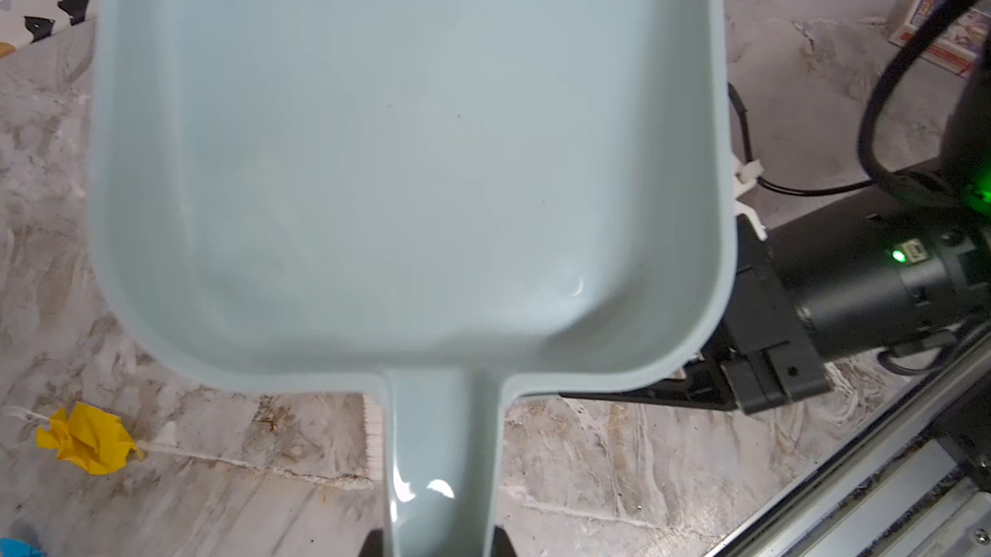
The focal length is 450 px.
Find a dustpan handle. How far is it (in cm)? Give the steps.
Position in the image: (446, 405)
Edges: (386, 522), (492, 527)
Apparent size = √((492 − 386)² + (527 − 522)²) = 106 px
Actual size ≈ 1.9 cm
Distance from the camera = focal length × actual size / apparent size = 450 × 1.9 / 106 = 8.1 cm
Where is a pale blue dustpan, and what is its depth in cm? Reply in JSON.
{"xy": [409, 193], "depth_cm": 10.7}
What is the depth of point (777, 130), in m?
0.428
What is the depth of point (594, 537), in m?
0.325
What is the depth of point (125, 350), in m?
0.371
